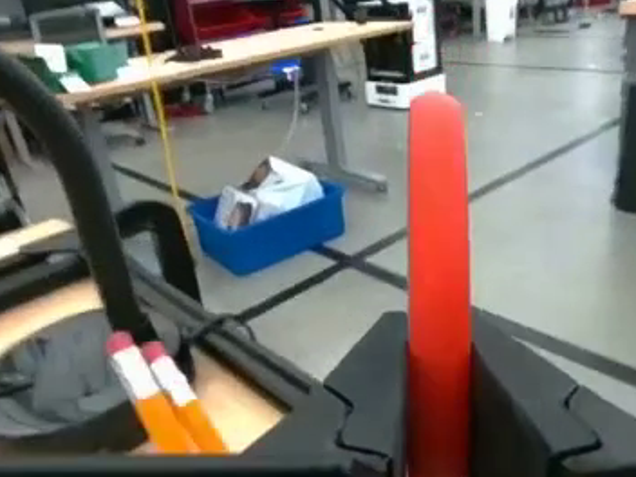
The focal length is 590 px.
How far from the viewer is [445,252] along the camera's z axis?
0.286ft

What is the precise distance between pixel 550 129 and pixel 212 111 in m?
2.610

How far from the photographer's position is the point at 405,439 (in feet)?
0.255

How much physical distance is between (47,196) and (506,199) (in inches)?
90.78

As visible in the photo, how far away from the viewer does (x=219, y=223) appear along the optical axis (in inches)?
93.16

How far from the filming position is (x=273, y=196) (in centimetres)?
234.1

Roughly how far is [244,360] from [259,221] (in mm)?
1899

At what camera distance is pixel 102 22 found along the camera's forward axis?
4.130 meters

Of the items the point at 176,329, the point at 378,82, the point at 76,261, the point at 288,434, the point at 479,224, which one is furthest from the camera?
the point at 378,82

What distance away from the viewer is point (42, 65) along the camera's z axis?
6.670ft

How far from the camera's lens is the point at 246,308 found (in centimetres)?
208.9

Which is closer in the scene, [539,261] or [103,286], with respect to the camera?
[103,286]

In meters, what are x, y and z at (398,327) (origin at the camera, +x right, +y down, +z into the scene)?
(0.013, 0.015, 0.096)

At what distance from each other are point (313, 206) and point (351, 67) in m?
2.635

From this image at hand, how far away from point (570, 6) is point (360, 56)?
3.005m

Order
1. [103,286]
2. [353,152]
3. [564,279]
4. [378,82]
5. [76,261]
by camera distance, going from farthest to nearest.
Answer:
[378,82] > [353,152] > [564,279] > [76,261] > [103,286]

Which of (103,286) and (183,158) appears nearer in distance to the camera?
(103,286)

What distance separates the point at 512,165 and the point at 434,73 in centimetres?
152.4

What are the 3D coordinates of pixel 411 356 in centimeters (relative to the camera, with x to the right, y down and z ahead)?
(1.4, 1.7, 8.4)

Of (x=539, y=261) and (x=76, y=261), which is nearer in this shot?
(x=76, y=261)

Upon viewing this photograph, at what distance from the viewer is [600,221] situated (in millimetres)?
2283

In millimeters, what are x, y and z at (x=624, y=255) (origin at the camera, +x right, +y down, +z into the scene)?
(1109, 63, 2020)

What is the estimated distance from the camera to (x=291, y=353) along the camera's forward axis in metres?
1.819
